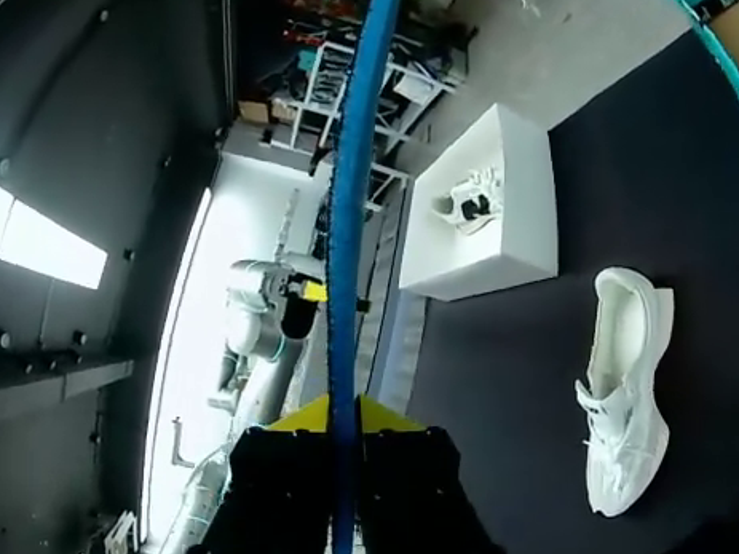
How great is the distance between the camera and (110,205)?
2984 mm

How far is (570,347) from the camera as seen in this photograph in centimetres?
44.7

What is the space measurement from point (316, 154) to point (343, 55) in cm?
167.4

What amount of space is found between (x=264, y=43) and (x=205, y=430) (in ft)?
16.269

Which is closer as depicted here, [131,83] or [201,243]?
[131,83]

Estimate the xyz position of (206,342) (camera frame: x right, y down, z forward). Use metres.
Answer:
(-2.285, 0.936, 4.284)

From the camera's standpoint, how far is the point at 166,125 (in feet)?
12.327

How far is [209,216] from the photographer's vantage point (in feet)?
14.976

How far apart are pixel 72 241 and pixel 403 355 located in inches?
76.28

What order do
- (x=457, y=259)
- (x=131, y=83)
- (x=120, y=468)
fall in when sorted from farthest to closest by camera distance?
1. (x=120, y=468)
2. (x=131, y=83)
3. (x=457, y=259)

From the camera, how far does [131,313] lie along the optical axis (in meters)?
3.946

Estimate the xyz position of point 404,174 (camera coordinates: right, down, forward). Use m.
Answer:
(0.415, -1.175, 3.741)

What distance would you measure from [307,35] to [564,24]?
2.240 metres

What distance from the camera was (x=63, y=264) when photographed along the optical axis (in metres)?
1.332

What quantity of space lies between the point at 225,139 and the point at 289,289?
5.131 meters

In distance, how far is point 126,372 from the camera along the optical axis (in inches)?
143.03

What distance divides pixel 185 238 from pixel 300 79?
2.779m

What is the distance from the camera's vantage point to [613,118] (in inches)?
16.13

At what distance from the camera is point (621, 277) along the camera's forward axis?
0.291 meters

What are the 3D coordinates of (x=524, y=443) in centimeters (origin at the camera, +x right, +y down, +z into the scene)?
(26.2, 27.5, 46.8)

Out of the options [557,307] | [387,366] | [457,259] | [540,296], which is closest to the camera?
[557,307]

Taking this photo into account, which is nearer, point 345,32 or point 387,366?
point 387,366

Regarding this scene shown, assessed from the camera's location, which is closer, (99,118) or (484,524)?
(484,524)
